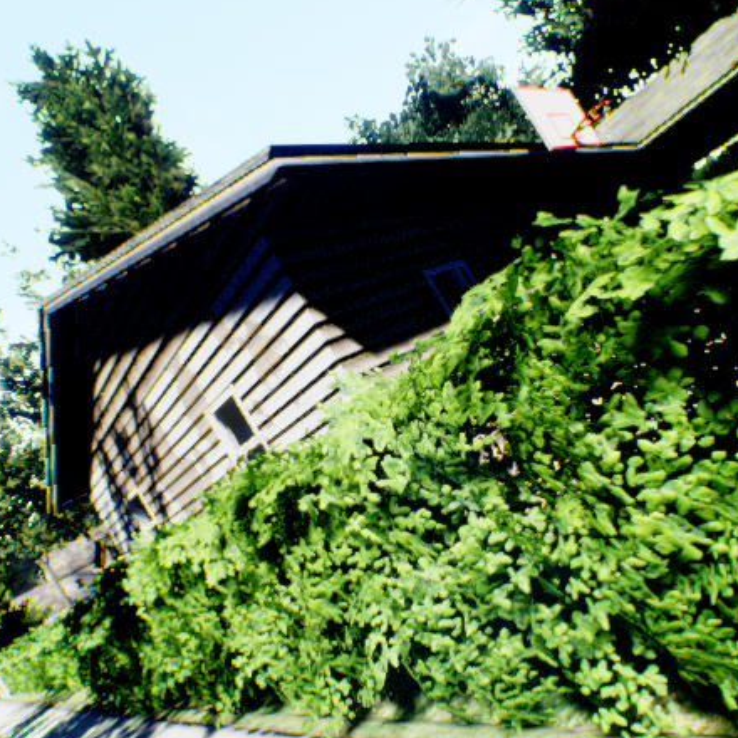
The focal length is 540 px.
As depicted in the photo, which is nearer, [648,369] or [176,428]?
[648,369]

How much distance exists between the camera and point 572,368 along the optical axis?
2.26 metres

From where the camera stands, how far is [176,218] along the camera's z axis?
581 centimetres

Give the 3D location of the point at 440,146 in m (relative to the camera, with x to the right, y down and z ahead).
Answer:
(0.84, -2.55, 6.26)

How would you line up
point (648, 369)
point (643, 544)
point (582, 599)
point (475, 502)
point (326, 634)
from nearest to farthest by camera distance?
point (648, 369) < point (643, 544) < point (475, 502) < point (582, 599) < point (326, 634)

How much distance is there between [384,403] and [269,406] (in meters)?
4.17

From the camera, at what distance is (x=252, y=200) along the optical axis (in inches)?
231

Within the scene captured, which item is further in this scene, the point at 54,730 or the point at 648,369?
the point at 54,730

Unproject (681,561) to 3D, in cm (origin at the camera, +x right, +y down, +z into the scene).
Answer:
(128, 78, 206)

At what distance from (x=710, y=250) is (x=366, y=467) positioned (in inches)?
75.7

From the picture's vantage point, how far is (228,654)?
19.5 feet

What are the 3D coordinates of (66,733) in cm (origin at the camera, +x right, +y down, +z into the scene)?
(-595, 723, 1080)

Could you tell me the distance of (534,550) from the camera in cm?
248

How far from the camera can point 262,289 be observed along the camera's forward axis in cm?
623

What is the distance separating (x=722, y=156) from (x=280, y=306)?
4510 mm

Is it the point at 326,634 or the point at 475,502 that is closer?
the point at 475,502

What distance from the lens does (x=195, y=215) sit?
5724 mm

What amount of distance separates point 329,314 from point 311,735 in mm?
4009

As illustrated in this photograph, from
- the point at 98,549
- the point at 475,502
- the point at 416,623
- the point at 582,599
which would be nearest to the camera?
the point at 475,502

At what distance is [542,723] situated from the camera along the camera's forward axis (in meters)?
3.11

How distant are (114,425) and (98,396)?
65cm

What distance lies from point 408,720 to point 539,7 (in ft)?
120

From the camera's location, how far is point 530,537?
2.31 meters
